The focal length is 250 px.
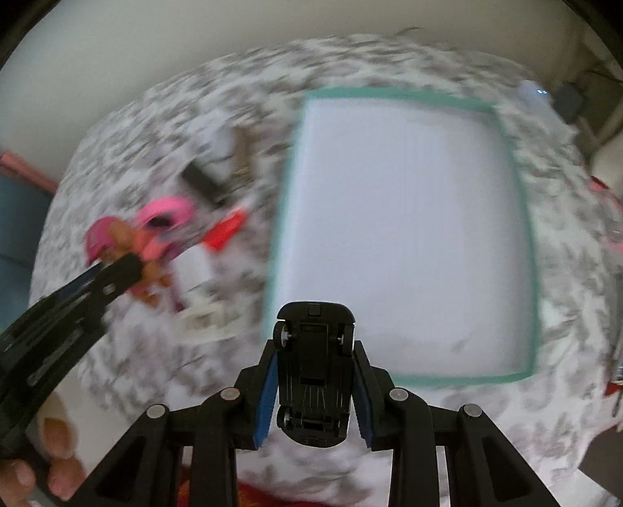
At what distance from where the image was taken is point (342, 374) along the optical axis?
0.09m

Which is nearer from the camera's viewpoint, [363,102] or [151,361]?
[151,361]

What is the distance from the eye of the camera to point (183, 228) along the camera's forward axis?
0.27 m

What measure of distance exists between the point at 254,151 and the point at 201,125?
12.9cm

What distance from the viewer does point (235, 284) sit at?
0.771ft

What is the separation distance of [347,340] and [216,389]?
0.608 ft

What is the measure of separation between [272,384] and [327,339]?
2.8 centimetres

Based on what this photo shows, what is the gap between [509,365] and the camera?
0.16 meters

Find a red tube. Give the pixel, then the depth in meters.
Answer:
[225, 234], 0.234 meters

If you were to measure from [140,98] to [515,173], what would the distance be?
0.78m

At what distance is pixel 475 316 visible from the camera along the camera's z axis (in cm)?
17.8

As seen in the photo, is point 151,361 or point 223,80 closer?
point 151,361

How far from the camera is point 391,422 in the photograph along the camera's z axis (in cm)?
5.9

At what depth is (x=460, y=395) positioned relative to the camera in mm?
163

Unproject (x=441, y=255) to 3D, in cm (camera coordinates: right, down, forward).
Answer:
(11.3, 0.0, 20.0)

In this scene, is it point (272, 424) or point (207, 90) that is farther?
point (207, 90)

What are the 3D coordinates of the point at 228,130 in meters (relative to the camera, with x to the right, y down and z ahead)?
(-0.113, -0.172, 0.304)

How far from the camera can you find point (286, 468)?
16.9cm

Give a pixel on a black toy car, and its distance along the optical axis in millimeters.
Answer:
(313, 369), 92 millimeters
